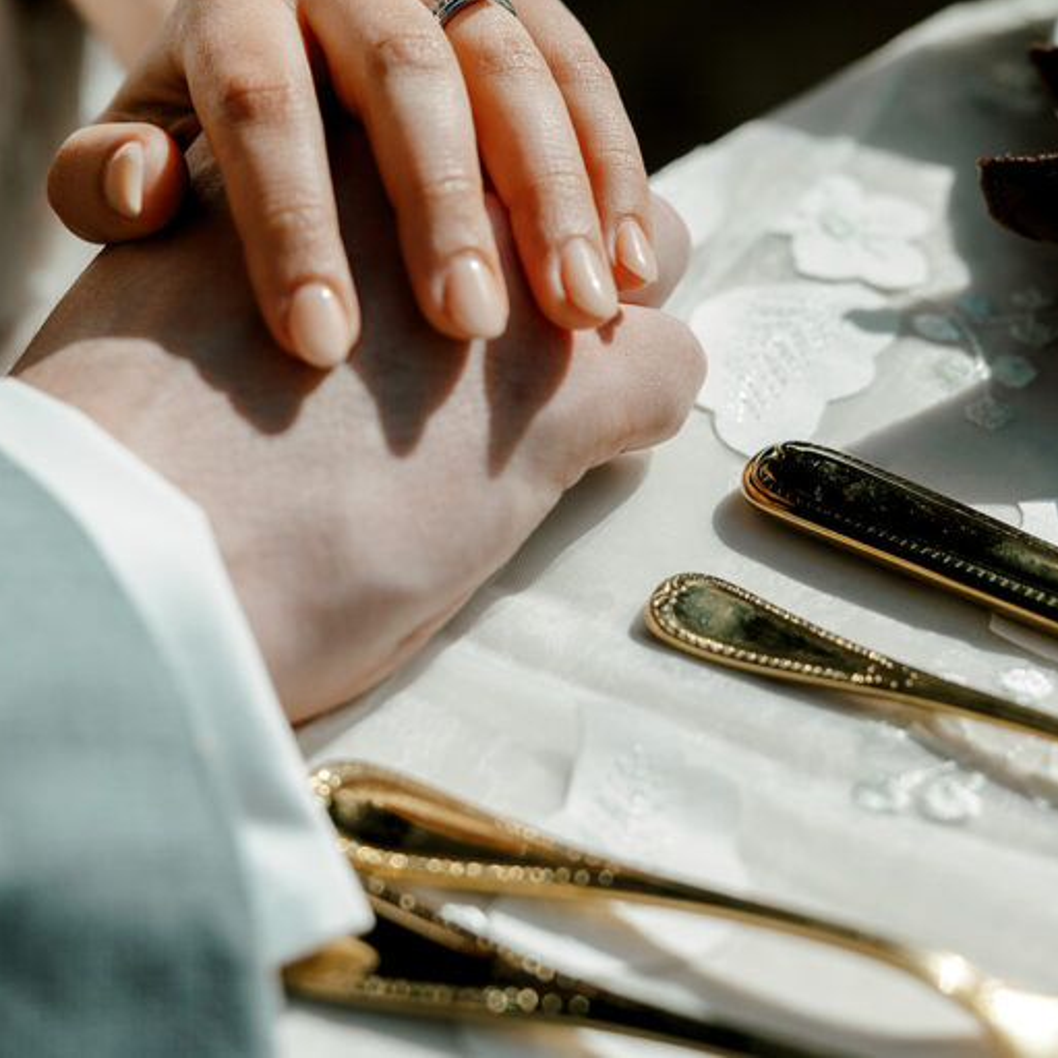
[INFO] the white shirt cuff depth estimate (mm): 300
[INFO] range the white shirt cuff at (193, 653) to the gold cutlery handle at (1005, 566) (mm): 143
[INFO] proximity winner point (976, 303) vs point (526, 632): point (526, 632)
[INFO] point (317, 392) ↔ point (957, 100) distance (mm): 218
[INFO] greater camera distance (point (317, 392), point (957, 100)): point (957, 100)
